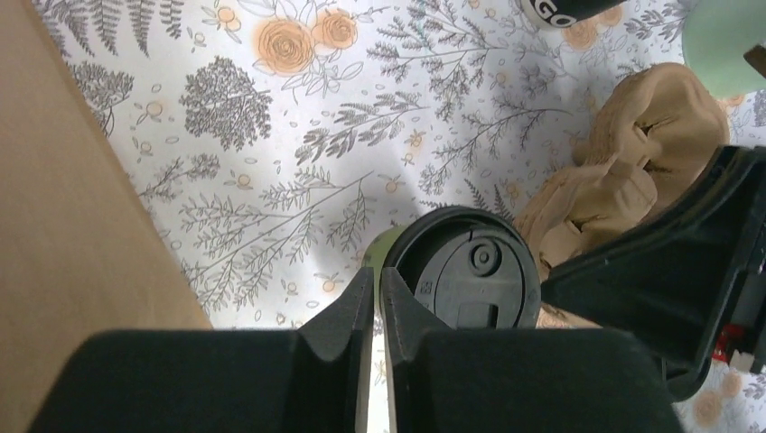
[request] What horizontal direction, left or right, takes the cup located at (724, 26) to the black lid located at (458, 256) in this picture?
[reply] left
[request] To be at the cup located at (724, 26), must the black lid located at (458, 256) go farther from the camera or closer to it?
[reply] farther
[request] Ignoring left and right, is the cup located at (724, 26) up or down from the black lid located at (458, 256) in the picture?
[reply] up
